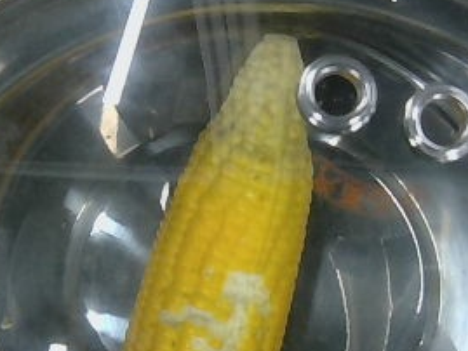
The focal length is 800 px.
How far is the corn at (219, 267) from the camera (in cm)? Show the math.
Physical span ≈ 4.4 cm
Opposite edges: (154, 249), (293, 288)
Apparent span = √((293 − 154)² + (288 − 249)²) = 144 px
Distance = focal length × physical span ÷ apparent span = 800 × 4.4 ÷ 144 = 24.4 cm
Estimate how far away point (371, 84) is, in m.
0.232
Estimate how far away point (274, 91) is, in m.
0.232
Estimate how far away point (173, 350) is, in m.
0.240
